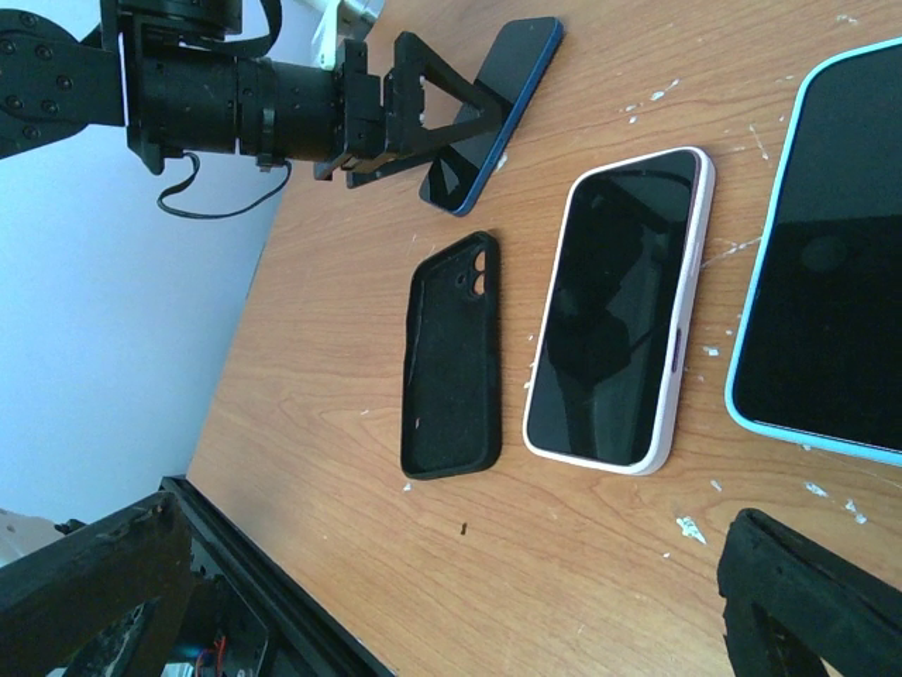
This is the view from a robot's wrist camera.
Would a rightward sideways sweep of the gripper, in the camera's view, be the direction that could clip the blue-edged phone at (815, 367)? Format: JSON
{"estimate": "yes"}
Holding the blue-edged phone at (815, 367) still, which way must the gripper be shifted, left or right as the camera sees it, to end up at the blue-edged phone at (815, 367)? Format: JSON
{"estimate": "right"}
